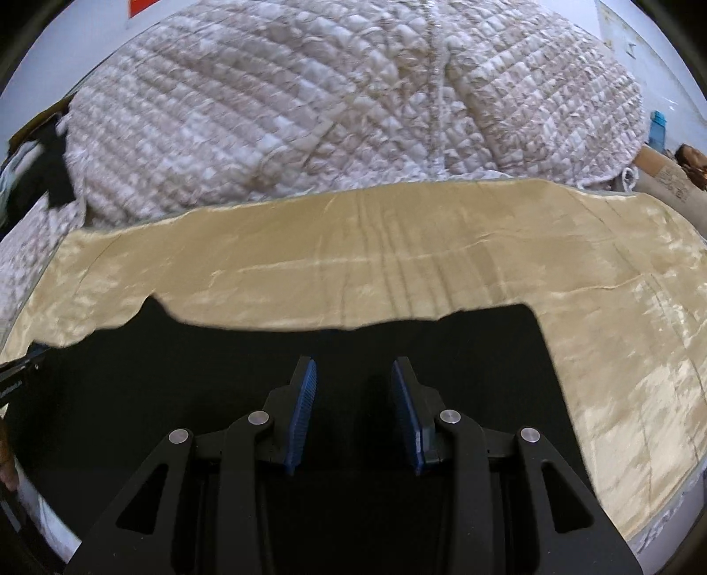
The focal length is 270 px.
How far away from the viewer does the surface at (477,83) sit? Tell me briefly.
Answer:
Roughly 29.7 centimetres.
If I'm looking through this camera, how far away is the quilted white-and-beige blanket at pixel (353,111)? Tell me briefly.
Answer:
About 34.4 centimetres from the camera.
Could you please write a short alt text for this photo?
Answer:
A gripper with two fingers reaches toward black fabric lying on a shiny gold and white cover.
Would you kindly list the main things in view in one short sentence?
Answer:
In view are a black cloth, a shiny gold fabric, a white quilted cover, a blue bottle at the right, and the black gripper fingers with blue pads.
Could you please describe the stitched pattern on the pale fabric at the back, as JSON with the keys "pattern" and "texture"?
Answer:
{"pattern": "diamond grid", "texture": "puffy and quilted"}
Does the surface at (575,335) appear closer to the camera than the surface at (529,433) in this picture?
Answer:
No
Camera-wise, the surface at (557,142) or the surface at (416,324), which is closer? Tell me briefly.
Answer:
The nearer one is the surface at (416,324).
